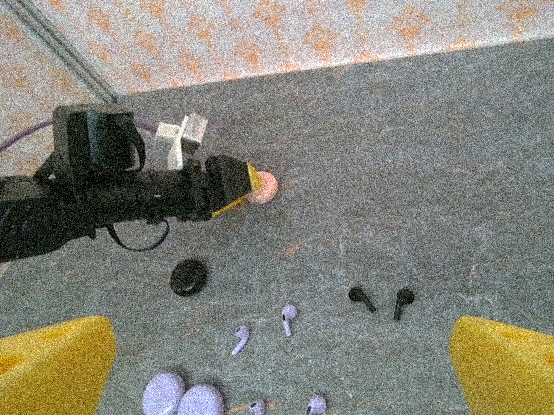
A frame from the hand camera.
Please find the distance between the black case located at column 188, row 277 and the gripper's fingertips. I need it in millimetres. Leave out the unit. 360
